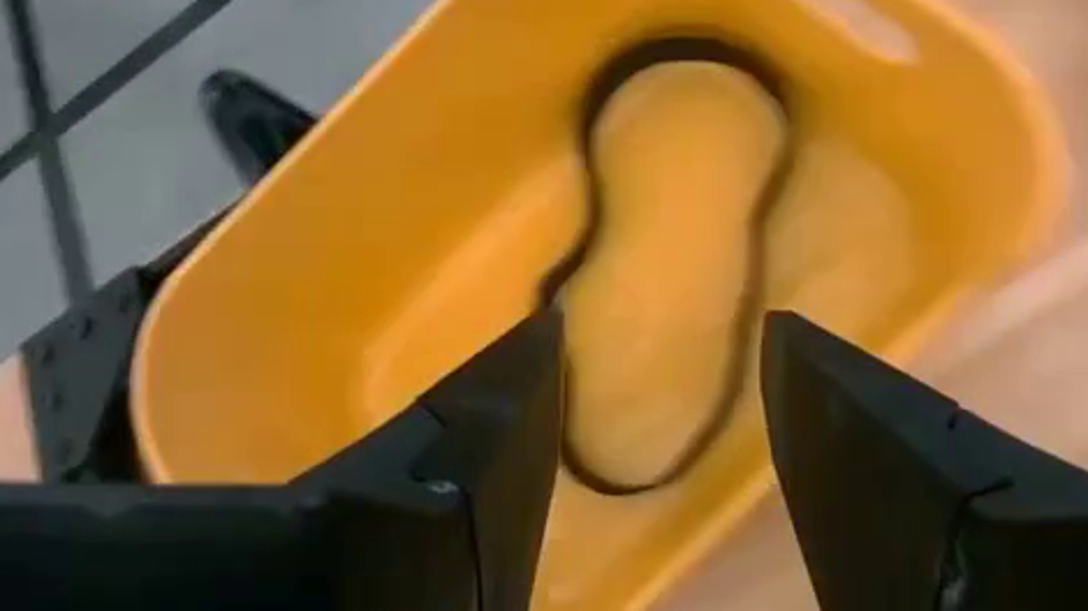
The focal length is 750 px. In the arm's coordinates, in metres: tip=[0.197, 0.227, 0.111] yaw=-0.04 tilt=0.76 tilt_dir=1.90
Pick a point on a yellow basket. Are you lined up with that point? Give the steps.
Yellow basket: pixel (424, 193)
Where the gripper would land, going straight down: (761, 421)
Offset right in the image ≈ -0.092 m
Offset up in the image ≈ 0.067 m
Image right, in the arm's axes = (cos(yaw), sin(yaw)) = (cos(-0.04), sin(-0.04)) = (0.999, -0.040)
Image up, in the arm's axes = (-sin(yaw), cos(yaw)) = (0.040, 0.999)
Move = offset right × image right + offset up × image up = -0.092 × (0.999, -0.040) + 0.067 × (0.040, 0.999) = (-0.089, 0.071) m
New position = tip + move = (0.197, 0.227) + (-0.089, 0.071) = (0.108, 0.298) m
Distance to move = √((-0.089)² + 0.071²) = 0.114 m
Lined up (within 0.02 m)? 0.114 ≥ 0.02, so no
